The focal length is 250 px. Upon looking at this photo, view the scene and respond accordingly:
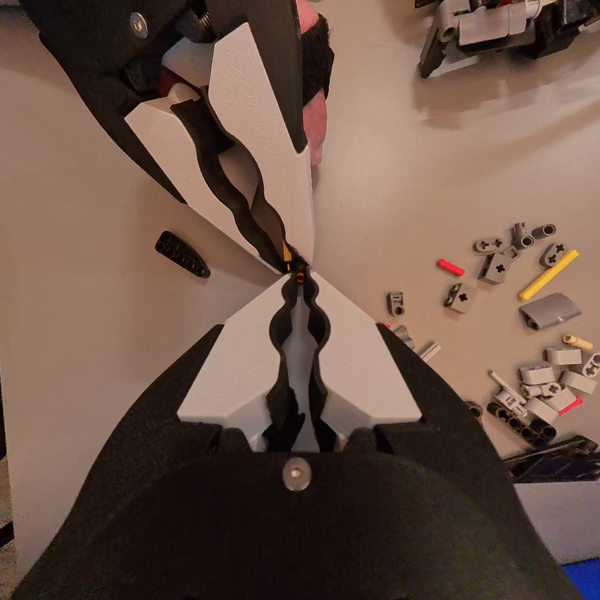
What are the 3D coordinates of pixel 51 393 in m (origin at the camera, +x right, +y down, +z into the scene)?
(-0.174, 0.066, 0.177)

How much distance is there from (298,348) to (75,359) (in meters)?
0.157

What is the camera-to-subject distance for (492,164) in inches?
6.12

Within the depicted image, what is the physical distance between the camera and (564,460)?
0.138 m

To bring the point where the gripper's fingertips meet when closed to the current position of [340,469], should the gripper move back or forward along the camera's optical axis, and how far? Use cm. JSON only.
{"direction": "back", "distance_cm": 10.2}

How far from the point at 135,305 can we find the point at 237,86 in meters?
0.147

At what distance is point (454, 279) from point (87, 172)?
0.261 m

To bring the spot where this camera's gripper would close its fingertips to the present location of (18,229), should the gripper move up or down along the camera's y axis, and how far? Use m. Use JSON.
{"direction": "up", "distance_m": 0.037}

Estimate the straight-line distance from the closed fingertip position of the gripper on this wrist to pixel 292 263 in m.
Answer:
0.012

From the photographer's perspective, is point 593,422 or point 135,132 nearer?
point 135,132

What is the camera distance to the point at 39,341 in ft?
0.588

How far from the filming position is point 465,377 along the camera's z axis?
0.152 metres

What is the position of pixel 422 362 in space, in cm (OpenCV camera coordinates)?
(3.8, 2.0, 7.9)

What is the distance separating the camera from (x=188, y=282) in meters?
0.171

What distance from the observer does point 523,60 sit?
0.156 m

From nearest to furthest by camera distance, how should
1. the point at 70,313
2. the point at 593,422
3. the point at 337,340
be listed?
the point at 337,340 < the point at 593,422 < the point at 70,313

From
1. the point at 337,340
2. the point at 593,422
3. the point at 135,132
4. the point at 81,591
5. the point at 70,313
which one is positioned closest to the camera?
the point at 81,591

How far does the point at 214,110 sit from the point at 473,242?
156 mm

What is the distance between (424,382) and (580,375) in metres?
0.137

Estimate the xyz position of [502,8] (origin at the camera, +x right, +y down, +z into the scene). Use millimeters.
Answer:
(102, -147, 127)

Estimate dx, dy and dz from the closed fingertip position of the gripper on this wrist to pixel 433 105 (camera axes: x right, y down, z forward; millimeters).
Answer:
(85, -109, 8)

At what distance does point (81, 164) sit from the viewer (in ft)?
0.597

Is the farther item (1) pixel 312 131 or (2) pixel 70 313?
(2) pixel 70 313

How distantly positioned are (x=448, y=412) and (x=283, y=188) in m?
0.104

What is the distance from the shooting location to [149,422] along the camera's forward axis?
6.2 cm

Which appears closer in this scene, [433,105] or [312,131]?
[312,131]

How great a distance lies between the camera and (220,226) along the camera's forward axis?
13.5 cm
